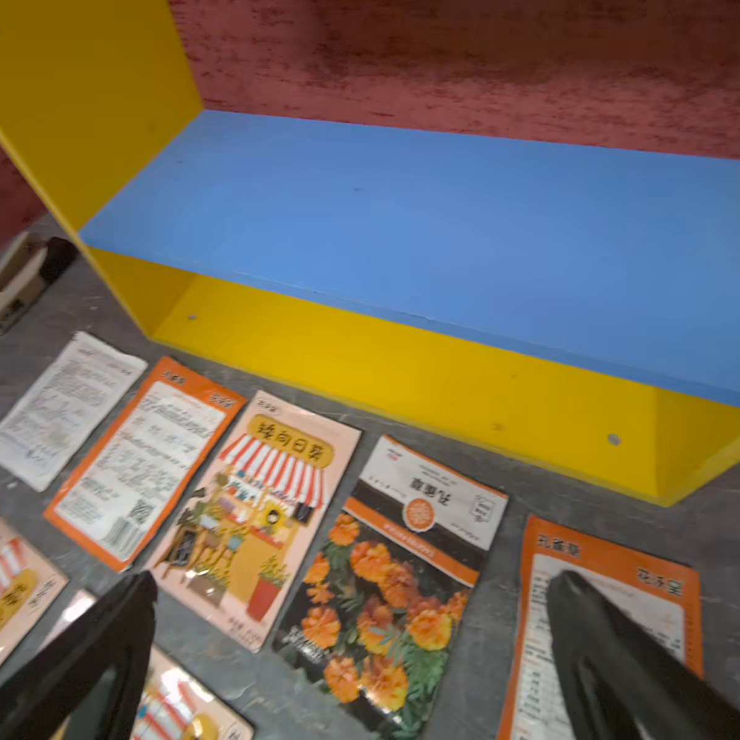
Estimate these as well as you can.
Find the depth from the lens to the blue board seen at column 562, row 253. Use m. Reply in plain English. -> Estimated at 0.272 meters.
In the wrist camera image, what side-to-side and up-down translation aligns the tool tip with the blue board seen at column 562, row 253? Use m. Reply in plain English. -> Shift it 0.142 meters to the right and 0.026 meters up.
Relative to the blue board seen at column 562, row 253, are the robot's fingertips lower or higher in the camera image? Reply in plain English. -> In the camera image, the robot's fingertips appear lower than the blue board seen at column 562, row 253.
